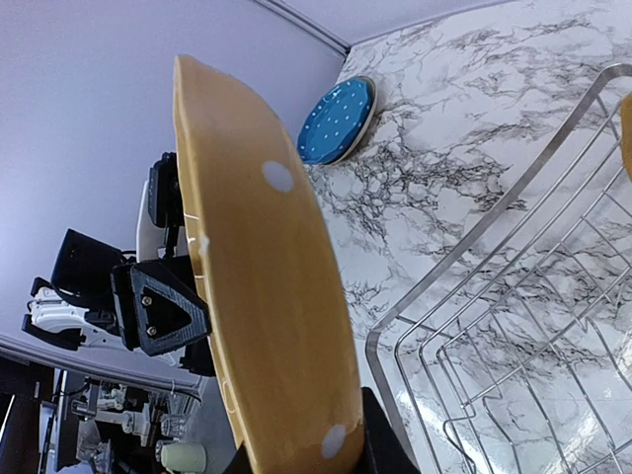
Seen from the camera, the surface at <90, 185> lies at a depth of 63.8 cm.
Along the camera's viewing axis, the surface at <141, 252> is 25.1 cm out.
Straight-line distance, the surface at <389, 301> to the surface at <410, 287>: 3.6 cm.
The distance from the camera to the surface at <410, 287> is 39.7 cm.
The surface at <573, 135> lies at roughly 26.2 cm from the camera.
